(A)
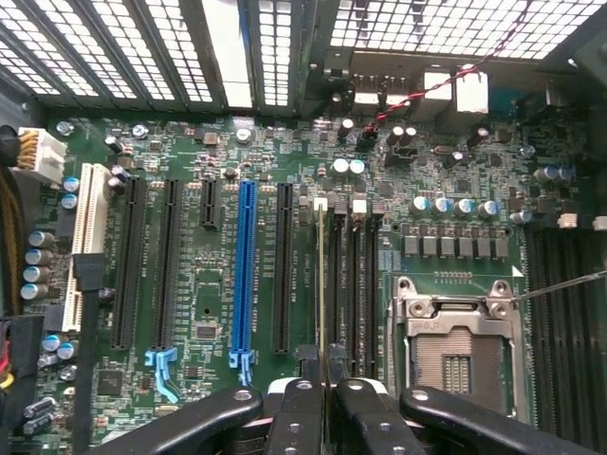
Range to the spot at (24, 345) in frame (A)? 17.7 centimeters
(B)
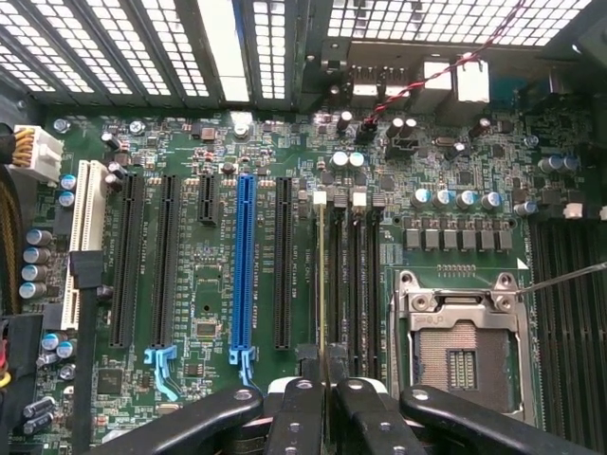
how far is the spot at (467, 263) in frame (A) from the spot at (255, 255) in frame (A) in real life 11.9 centimeters
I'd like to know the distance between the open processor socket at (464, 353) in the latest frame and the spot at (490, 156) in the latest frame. 11.3 centimeters
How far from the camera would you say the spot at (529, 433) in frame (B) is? 8.7 centimeters
